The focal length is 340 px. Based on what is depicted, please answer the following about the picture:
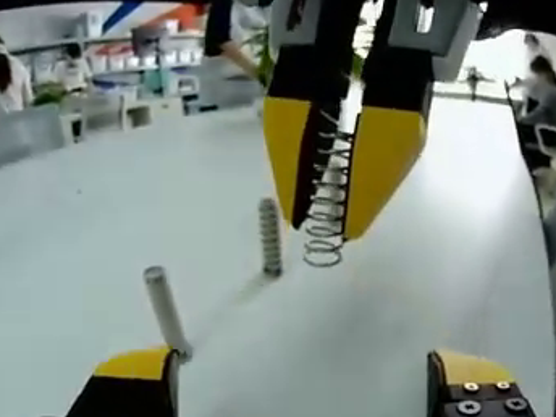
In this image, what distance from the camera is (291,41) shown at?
12.4cm

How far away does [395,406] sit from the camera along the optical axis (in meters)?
0.139

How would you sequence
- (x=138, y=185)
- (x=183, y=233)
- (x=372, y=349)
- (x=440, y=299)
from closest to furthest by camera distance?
(x=372, y=349) < (x=440, y=299) < (x=183, y=233) < (x=138, y=185)

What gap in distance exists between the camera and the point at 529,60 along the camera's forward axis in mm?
2766

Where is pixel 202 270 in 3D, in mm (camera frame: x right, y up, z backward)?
(-61, -50, -270)

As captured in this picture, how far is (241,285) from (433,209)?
0.231 m

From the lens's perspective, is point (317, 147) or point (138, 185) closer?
point (317, 147)

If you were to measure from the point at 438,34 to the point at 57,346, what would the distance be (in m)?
0.265

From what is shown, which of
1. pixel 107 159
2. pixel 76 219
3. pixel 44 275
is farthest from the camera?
pixel 107 159

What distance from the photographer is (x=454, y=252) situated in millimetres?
265

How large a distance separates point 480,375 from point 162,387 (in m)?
0.092

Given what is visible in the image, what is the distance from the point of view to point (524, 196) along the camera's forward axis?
1.203 feet

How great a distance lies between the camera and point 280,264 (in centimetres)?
25.8

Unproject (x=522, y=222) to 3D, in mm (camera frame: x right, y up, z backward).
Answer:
(264, -18, -303)

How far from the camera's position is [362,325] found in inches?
7.78

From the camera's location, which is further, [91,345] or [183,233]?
[183,233]

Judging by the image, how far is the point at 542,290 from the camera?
0.646 feet

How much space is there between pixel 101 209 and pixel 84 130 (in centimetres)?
253.5

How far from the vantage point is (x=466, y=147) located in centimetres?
62.8

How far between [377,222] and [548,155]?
11.708 feet

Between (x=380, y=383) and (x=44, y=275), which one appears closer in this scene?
(x=380, y=383)

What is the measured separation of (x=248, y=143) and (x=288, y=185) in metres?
0.651

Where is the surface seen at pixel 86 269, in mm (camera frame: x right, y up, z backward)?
(-175, -56, -274)
